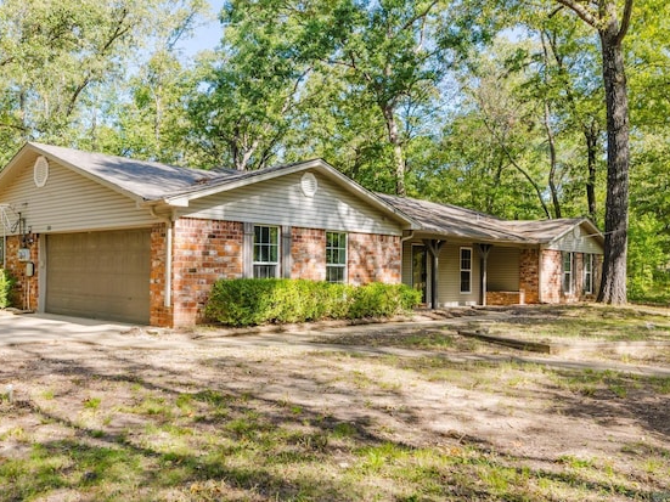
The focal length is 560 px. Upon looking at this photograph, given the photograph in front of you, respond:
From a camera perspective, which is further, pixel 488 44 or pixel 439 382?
pixel 488 44

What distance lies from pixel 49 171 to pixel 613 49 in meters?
17.1

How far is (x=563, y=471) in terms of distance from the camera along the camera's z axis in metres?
3.85

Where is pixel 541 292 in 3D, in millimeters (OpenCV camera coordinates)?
(8024, 1608, 22054)

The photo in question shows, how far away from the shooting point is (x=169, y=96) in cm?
3344

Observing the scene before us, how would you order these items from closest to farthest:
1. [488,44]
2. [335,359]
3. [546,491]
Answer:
[546,491]
[335,359]
[488,44]

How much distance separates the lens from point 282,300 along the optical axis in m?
12.1

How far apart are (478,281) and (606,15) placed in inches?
384

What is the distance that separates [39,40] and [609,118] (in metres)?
23.1

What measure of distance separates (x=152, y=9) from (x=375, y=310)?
77.7 feet

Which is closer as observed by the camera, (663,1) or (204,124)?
(663,1)

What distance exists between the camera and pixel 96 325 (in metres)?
12.2

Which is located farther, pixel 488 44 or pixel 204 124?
pixel 204 124

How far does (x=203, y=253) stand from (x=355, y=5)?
18.8 meters

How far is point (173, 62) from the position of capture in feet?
110

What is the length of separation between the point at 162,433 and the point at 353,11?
80.8 feet

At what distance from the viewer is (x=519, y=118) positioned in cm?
3125

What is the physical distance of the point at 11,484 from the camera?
11.3ft

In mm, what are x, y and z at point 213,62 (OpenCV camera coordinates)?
(-7239, -11211, 33041)

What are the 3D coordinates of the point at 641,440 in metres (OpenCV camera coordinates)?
(2.48, 1.54, 4.63)

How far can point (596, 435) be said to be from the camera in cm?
472

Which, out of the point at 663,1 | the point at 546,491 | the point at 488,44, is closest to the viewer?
the point at 546,491

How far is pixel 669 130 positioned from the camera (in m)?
31.1
